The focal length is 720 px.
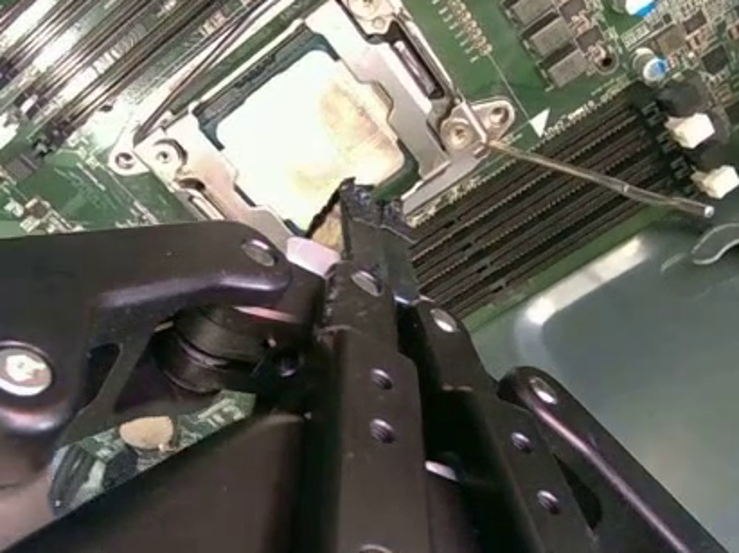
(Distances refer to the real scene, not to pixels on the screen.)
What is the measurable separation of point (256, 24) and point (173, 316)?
109mm

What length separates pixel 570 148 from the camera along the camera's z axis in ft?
0.700

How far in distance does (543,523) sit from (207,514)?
0.037 m

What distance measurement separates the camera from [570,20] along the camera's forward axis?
19.6 cm

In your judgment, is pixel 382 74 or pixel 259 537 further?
pixel 382 74

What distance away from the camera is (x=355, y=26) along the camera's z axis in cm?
18.5

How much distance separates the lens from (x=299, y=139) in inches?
7.80

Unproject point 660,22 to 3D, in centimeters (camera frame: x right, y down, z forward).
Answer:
(7.9, -6.9, 20.0)

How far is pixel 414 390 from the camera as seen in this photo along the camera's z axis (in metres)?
0.096

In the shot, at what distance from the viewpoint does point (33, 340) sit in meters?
0.070

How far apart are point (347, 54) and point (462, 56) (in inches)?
1.31

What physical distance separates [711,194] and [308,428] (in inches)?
6.73

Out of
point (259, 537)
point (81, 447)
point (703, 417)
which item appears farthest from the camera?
point (81, 447)

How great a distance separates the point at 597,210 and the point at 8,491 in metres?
0.198

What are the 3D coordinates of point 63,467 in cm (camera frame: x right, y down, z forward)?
(-12.3, 7.7, 27.8)

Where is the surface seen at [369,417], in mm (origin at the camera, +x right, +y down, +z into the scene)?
(0, 16, 84)

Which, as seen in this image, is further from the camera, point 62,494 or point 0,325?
point 62,494

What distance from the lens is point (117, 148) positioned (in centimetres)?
20.1

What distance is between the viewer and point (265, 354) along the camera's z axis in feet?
0.365

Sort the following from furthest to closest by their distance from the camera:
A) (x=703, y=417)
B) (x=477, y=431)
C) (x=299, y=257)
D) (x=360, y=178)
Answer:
(x=360, y=178), (x=703, y=417), (x=299, y=257), (x=477, y=431)

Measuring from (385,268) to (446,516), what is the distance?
0.061m

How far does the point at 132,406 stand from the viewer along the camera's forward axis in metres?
0.097

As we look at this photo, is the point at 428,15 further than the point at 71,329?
Yes
